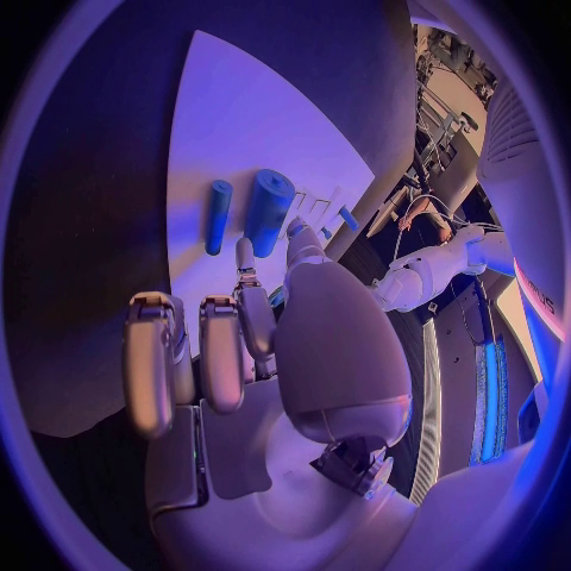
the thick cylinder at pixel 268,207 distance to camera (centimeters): 11.3
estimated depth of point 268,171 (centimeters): 11.5
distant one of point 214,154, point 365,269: point 365,269
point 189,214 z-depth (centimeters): 10.1
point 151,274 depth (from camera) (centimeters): 10.9
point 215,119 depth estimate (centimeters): 6.8
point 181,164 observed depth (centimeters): 7.3
